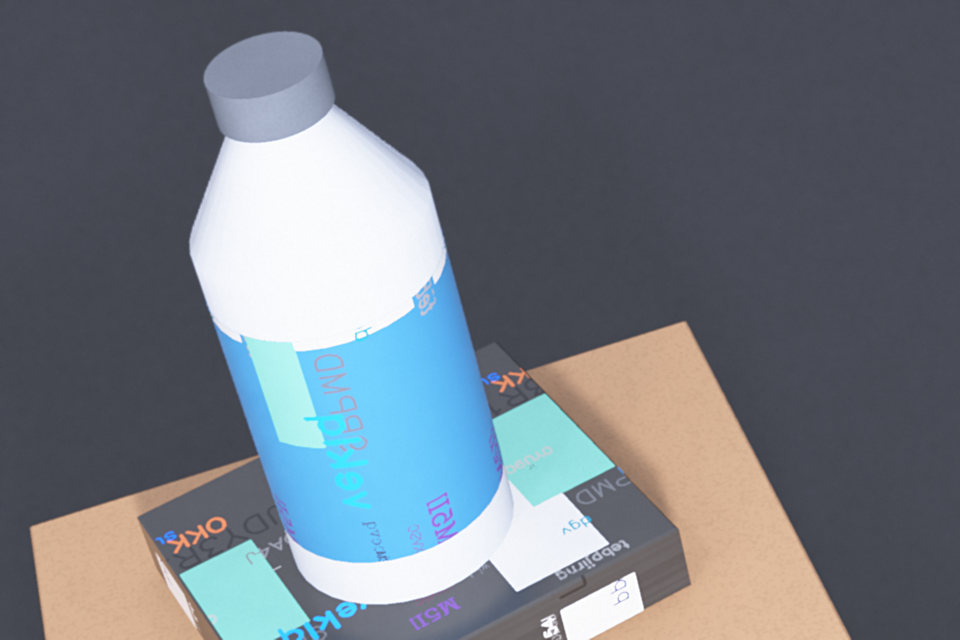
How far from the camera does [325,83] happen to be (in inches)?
25.60

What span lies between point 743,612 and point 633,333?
0.392 meters

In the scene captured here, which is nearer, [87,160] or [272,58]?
[272,58]

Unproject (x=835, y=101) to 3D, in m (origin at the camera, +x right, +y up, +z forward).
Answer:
(0.162, 0.099, 1.207)

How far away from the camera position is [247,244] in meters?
0.656

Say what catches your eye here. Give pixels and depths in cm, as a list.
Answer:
- bottle (345, 335): 66.3 cm

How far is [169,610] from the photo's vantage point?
0.767 m

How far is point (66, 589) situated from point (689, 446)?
188mm

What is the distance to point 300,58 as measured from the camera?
2.133 feet

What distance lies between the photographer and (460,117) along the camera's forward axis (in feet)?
4.147

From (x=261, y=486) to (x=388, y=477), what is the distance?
8.7 cm

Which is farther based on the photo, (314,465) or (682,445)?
(682,445)

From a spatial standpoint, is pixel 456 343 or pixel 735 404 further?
pixel 735 404

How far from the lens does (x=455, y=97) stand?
127.9cm

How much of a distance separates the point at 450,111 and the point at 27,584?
0.340 meters

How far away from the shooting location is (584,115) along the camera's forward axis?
124.2 cm

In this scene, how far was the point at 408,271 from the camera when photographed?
26.16 inches

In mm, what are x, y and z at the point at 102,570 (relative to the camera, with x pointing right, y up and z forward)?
(-112, -74, 788)
